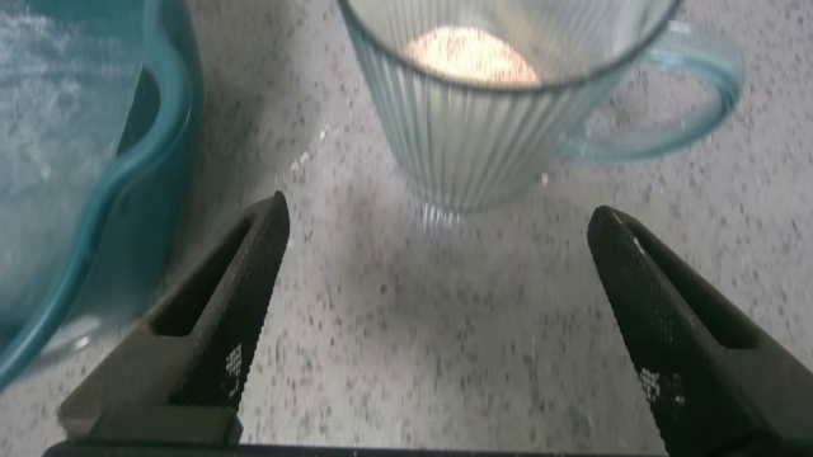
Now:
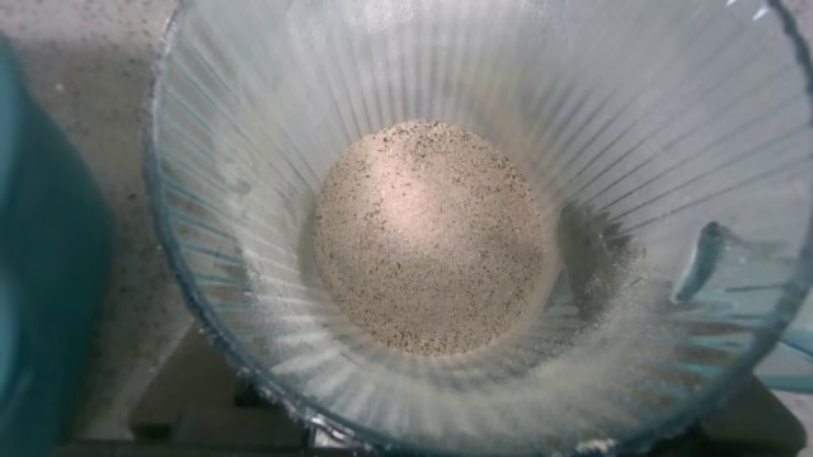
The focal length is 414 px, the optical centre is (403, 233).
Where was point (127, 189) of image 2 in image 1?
[211, 66]
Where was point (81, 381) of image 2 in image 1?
[179, 215]
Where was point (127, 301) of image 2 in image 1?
[214, 154]
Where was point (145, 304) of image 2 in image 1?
[229, 156]
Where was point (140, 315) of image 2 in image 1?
[225, 165]
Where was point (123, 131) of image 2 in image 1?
[206, 19]
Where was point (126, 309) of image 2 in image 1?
[213, 160]
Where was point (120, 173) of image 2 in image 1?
[204, 53]
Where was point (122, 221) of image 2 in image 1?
[208, 91]
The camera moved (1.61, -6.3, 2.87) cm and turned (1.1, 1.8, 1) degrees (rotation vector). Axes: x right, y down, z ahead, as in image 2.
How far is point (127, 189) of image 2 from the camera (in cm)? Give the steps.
Same point in image 1: (211, 66)
Lens distortion: small
Corrected for the turn = (211, 66) rotated by (-1.1, -1.8, -1) degrees = (194, 76)
Disparity in y = 76 - 189 = -113 px
Pixels from centre = 76 - 233 = -157 px
Depth = (focal length × move down - pixels from centre × move ahead) / disparity = (414 × (-6.3) - (-157) × 2.87) / (-113) = (-2608.2 - (-450.59)) / (-113) = -2157.61 / (-113) = 19.1 cm
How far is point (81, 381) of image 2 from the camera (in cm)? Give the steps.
Same point in image 1: (179, 215)
Lens distortion: small
Corrected for the turn = (179, 215) rotated by (-1.1, -1.8, -1) degrees = (162, 227)
Disparity in y = 227 - 381 = -154 px
Pixels from centre = 227 - 233 = -6 px
Depth = (focal length × move down - pixels from centre × move ahead) / disparity = (414 × (-6.3) - (-6) × 2.87) / (-154) = (-2608.2 - (-17.22)) / (-154) = -2590.98 / (-154) = 16.8 cm
